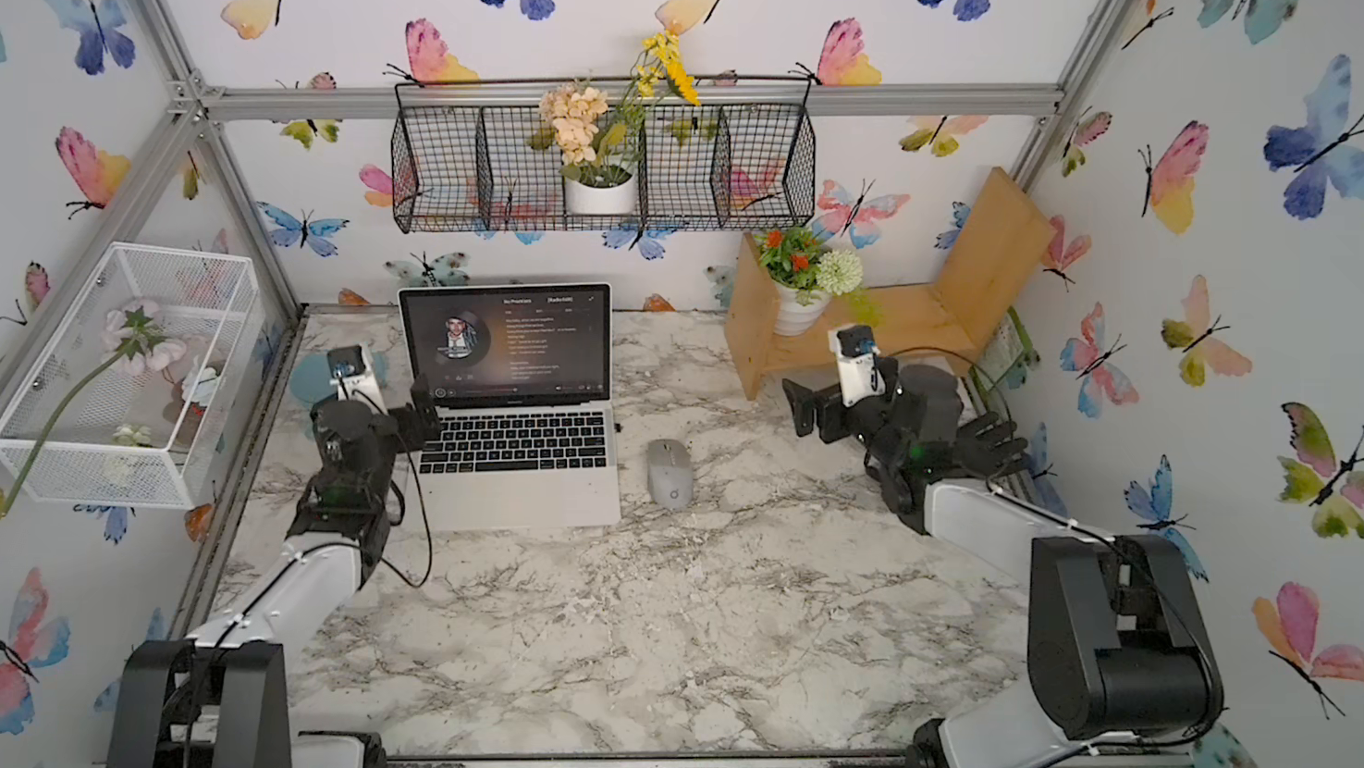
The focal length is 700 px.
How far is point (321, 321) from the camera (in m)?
1.223
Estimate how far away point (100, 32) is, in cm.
80.9
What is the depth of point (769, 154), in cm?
100.0
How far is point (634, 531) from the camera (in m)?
0.969
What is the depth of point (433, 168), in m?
1.016
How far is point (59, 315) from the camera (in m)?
0.673
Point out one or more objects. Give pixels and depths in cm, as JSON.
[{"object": "green artificial plant with flowers", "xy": [793, 259], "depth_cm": 97.4}, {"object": "white ribbed flower pot", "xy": [793, 314], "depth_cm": 105.0}, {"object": "pink artificial flower with stem", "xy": [133, 334], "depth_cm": 72.9}, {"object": "white pot with beige flowers", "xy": [597, 168], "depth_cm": 90.7}]
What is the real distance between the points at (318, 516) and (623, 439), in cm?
50.4
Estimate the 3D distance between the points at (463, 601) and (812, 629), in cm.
44.6
